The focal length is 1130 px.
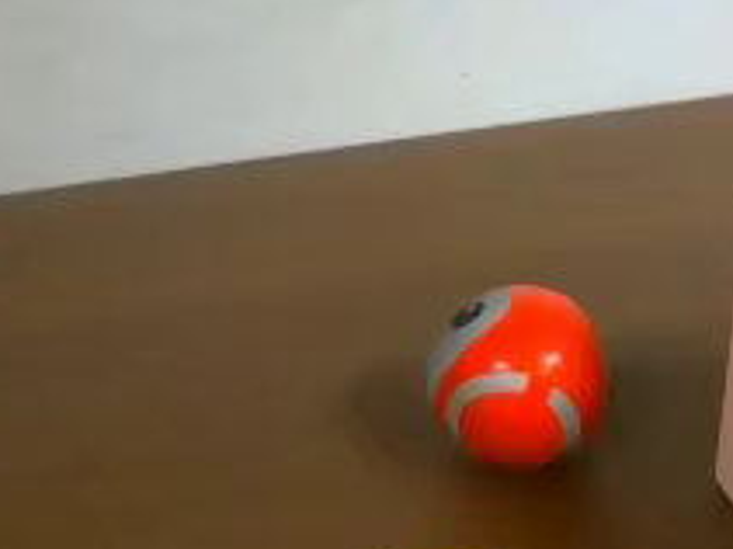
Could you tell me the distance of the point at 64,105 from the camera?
592 millimetres

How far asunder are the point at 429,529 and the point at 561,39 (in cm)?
34.3

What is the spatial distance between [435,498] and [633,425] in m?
0.077

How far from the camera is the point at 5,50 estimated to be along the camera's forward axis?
0.575 metres

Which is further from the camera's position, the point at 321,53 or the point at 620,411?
the point at 321,53

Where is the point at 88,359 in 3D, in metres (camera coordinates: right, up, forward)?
(-0.116, -0.036, 0.460)

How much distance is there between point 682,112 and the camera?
0.631 meters

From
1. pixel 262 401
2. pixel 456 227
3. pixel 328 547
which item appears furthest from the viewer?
pixel 456 227

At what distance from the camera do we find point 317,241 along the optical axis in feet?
1.755

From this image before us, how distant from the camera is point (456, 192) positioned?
56.8 centimetres

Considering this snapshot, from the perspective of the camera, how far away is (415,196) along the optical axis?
0.568 m

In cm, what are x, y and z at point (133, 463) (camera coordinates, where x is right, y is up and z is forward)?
(-8.4, -6.8, 39.8)

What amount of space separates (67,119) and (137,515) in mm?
289

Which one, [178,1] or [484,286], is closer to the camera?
[484,286]

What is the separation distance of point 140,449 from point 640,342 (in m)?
0.194

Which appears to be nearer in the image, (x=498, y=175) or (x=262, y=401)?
(x=262, y=401)

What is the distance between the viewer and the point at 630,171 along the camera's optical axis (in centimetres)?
57.2

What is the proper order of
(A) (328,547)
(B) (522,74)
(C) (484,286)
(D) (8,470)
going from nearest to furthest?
(A) (328,547) → (D) (8,470) → (C) (484,286) → (B) (522,74)

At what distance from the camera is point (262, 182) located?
23.59 inches

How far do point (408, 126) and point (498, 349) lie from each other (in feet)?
0.956

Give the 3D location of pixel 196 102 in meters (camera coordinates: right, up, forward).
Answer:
(-0.093, 0.092, 0.604)

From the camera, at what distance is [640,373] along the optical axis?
1.398 feet

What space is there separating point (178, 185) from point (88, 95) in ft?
0.222
